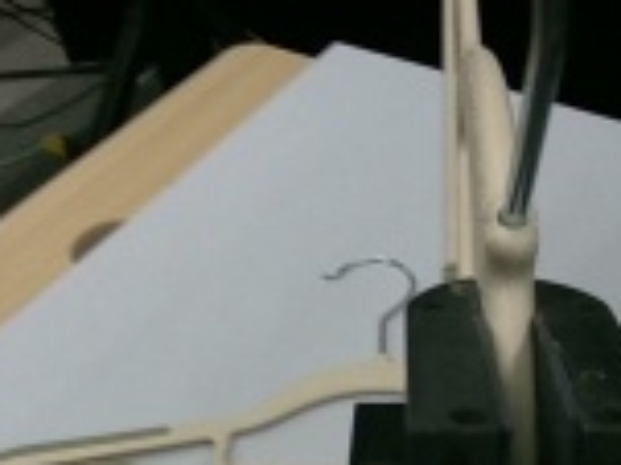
1. does the camera sit more than 30cm from the point at (108,310)
Yep
2. Which is the closer of the two, the point at (257,228) or the point at (51,121)?
The point at (257,228), I think.
3. Compare the depth of the point at (104,446) and the point at (491,314). Which is farther?
The point at (104,446) is the farther one.
4. Work out how far the point at (614,100) is from the camera's viewpoint.
It's roughly 107.5cm from the lens.
